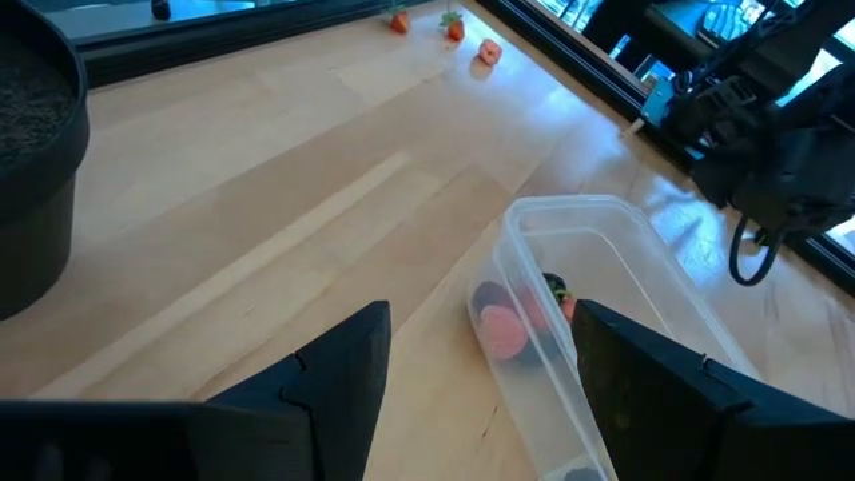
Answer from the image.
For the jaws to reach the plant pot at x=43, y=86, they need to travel 15.9 centimetres to the left, 5.7 centimetres up and 7.8 centimetres forward.
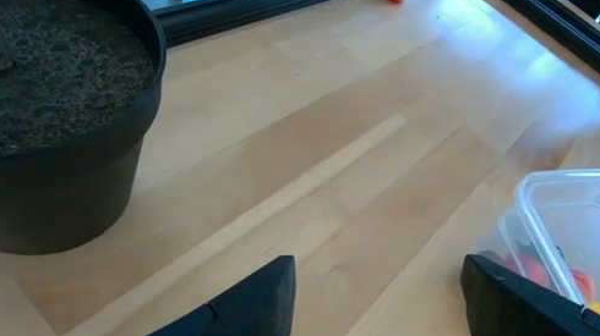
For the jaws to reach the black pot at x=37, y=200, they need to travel 12.2 centimetres to the left, 0.7 centimetres up and 4.3 centimetres forward.
